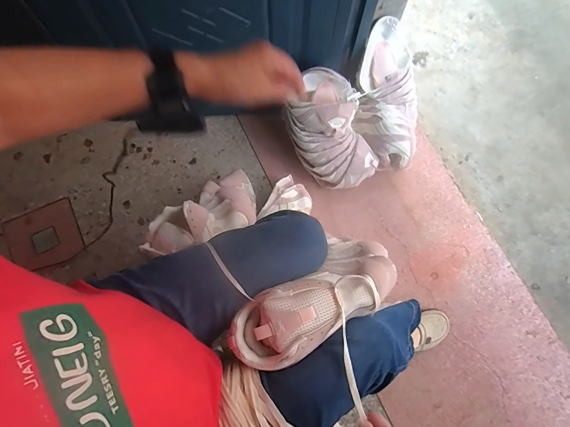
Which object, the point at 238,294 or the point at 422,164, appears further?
the point at 422,164

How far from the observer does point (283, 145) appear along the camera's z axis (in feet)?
3.446

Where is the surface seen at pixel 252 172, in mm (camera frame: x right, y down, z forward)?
(-96, -119, 1029)

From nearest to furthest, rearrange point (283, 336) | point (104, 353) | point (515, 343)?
point (104, 353) < point (283, 336) < point (515, 343)

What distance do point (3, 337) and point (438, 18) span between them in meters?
1.616

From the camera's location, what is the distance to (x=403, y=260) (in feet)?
3.183

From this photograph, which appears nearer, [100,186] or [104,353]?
[104,353]

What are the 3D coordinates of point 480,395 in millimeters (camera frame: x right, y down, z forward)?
(501, 467, 891)

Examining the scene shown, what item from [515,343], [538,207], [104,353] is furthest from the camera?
[538,207]

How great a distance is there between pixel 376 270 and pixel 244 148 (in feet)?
2.187

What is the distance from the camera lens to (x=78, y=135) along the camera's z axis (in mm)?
1076

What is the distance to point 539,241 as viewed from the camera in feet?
3.489

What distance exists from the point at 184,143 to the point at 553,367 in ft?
3.954

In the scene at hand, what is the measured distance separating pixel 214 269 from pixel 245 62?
0.274 metres

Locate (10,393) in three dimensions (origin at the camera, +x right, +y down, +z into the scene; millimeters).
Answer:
(-152, 100, 194)

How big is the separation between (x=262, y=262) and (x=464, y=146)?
0.941m

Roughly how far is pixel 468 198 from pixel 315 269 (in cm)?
76.7

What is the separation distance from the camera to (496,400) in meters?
0.887

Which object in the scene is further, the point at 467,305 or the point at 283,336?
the point at 467,305

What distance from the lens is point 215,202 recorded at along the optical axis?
2.740 ft

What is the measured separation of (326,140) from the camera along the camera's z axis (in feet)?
3.034

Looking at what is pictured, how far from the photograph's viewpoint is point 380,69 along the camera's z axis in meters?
1.002

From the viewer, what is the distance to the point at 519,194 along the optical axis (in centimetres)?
111.3
